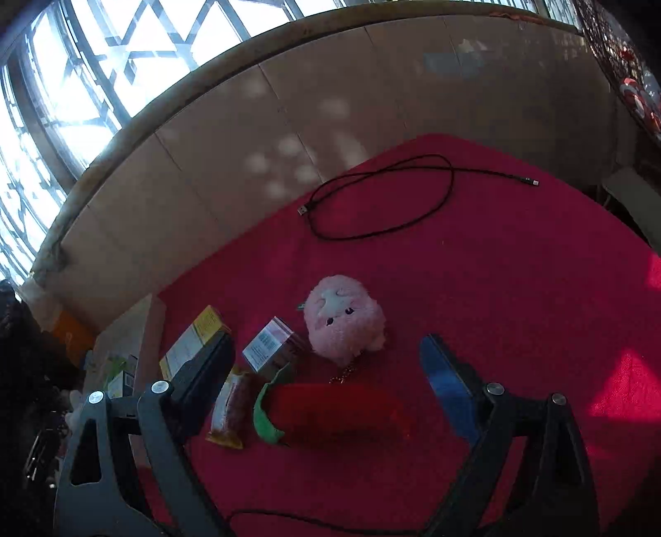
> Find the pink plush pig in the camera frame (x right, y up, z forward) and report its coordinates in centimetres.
[1.2, -3.8, 18.7]
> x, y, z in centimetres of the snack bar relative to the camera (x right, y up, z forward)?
[-8.6, -12.4, 19.4]
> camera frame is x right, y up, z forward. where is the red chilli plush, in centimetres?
[0.2, -8.9, 14.5]
